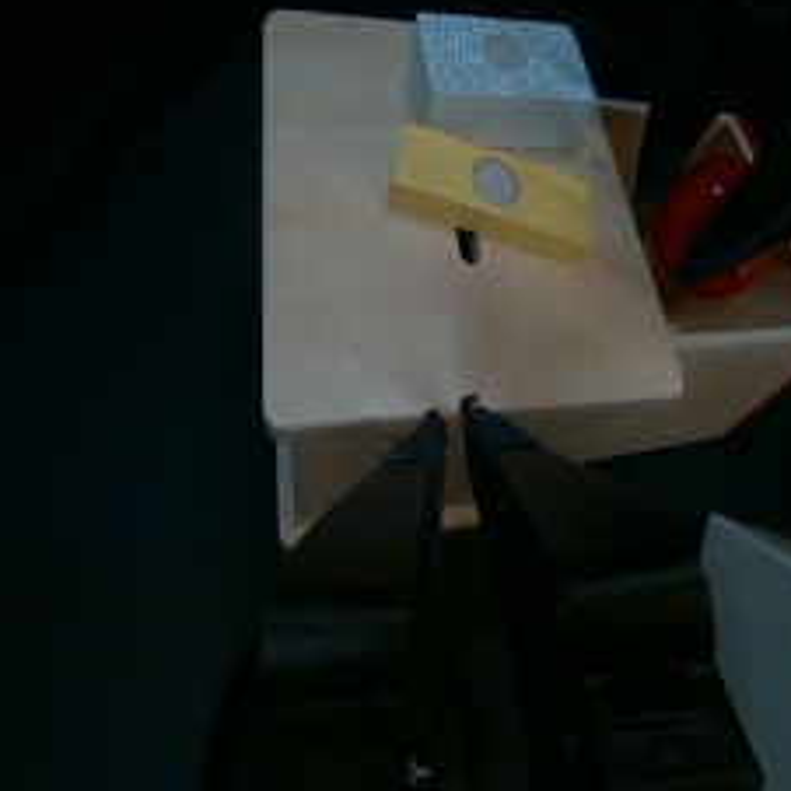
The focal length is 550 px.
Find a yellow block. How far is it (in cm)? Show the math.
Position in the image: (446, 180)
Edge pixels: (396, 162), (588, 227)
Apparent size = √((588 − 396)² + (227 − 162)²) = 203 px
Physical size ≈ 7.2 cm
Depth = focal length × physical size / apparent size = 550 × 7.2 / 203 = 19.5 cm
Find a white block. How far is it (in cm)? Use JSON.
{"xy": [491, 82], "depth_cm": 20.7}
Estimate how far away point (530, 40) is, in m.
0.22
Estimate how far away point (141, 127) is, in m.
0.31
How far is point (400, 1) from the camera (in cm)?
41.7
